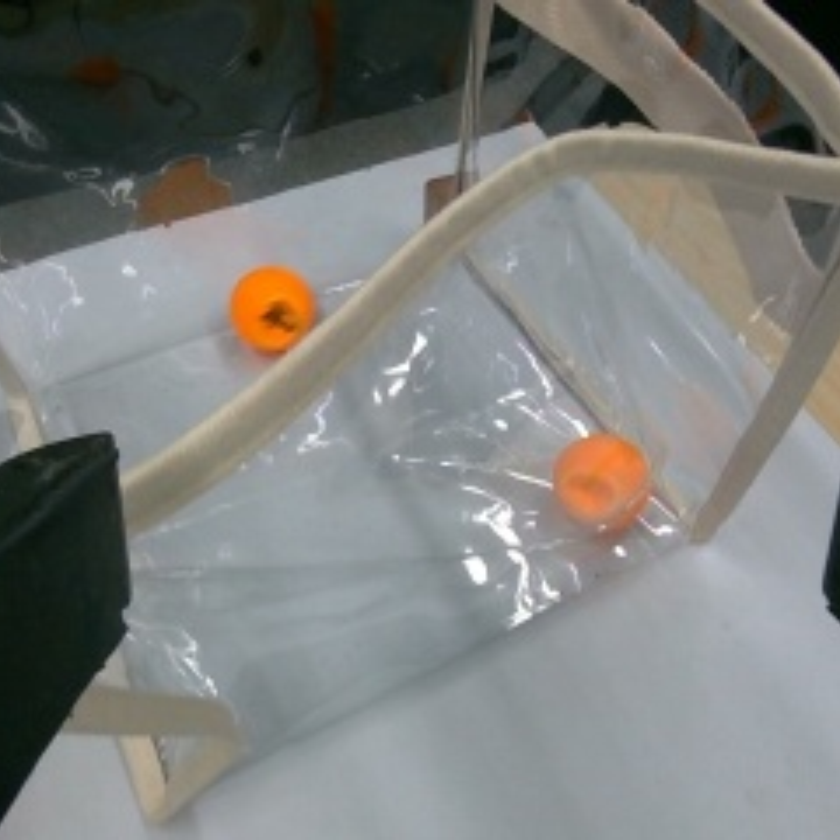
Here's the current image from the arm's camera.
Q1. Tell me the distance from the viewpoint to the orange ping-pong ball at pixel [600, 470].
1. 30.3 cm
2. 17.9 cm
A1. 1

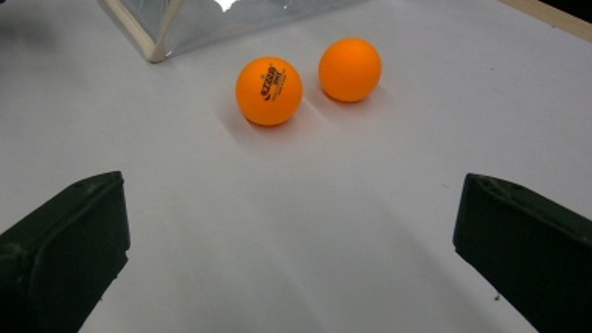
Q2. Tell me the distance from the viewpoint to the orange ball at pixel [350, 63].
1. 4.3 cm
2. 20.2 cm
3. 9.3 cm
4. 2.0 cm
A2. 2

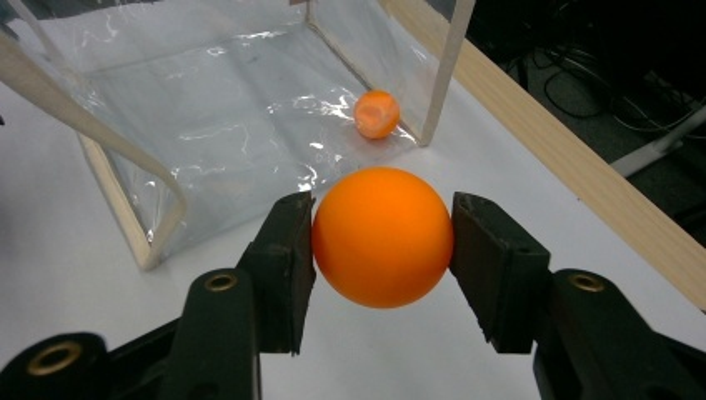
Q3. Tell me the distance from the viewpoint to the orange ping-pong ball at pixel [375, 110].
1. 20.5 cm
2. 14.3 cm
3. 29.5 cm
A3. 3

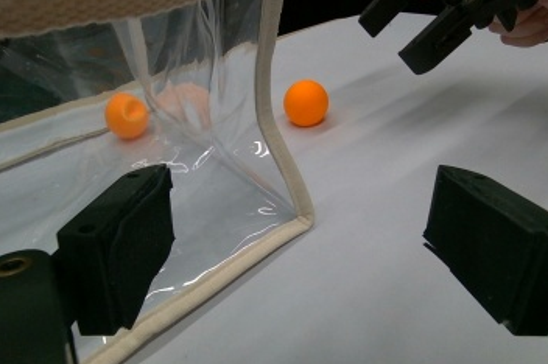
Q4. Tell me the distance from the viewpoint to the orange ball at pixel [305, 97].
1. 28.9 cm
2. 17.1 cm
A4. 1

